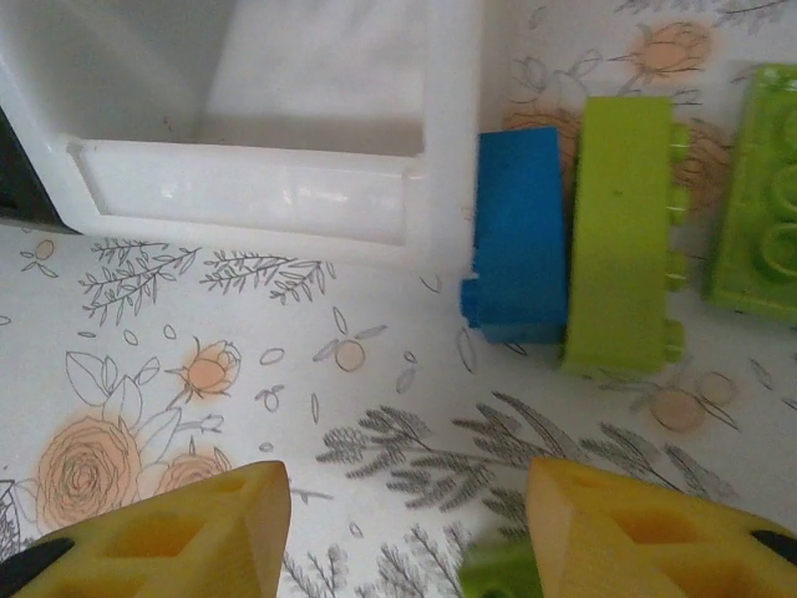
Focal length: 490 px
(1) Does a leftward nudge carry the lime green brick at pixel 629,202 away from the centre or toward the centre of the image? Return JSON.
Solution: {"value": "toward the centre"}
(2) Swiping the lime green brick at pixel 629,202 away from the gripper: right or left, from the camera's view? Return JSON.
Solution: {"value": "right"}
